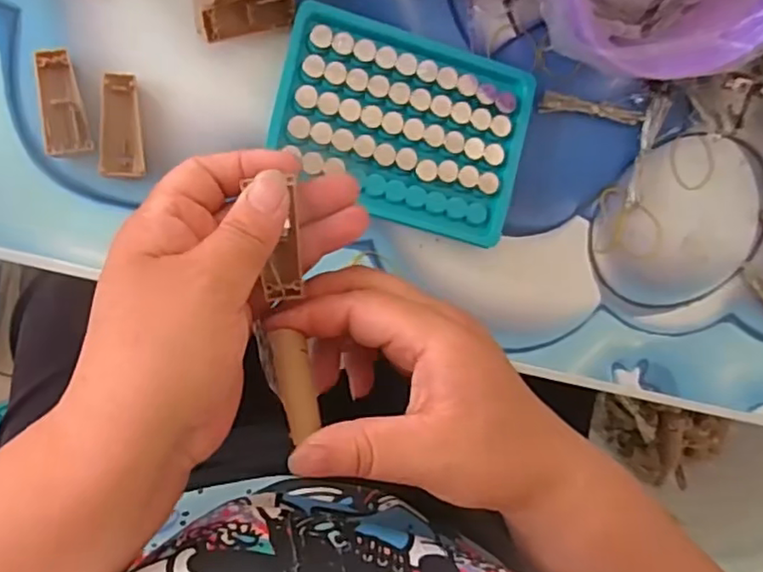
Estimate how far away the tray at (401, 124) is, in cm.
33.2
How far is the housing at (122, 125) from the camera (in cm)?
31.2
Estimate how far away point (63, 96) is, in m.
0.30
